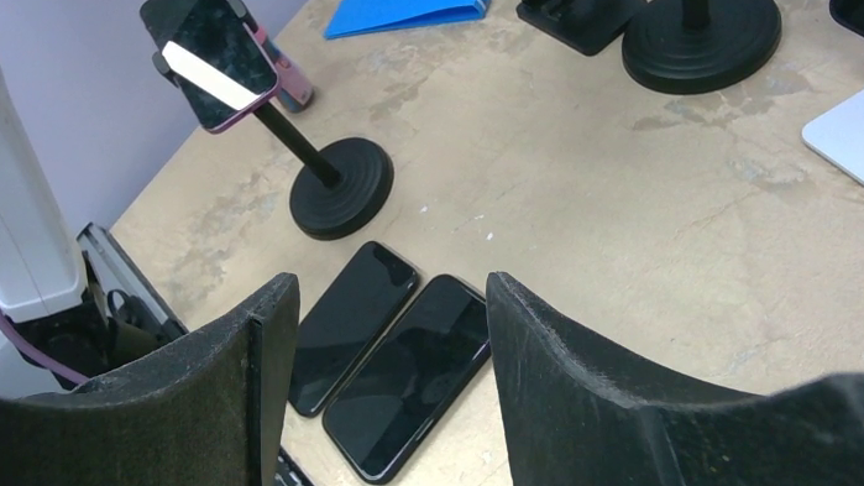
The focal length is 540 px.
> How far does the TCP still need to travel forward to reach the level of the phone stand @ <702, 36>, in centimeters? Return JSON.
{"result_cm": 29.1}
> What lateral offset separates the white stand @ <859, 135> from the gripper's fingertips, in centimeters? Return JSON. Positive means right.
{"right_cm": 29.2}
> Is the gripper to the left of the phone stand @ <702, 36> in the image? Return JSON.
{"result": true}
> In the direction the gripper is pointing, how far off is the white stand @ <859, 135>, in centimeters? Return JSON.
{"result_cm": 17.2}
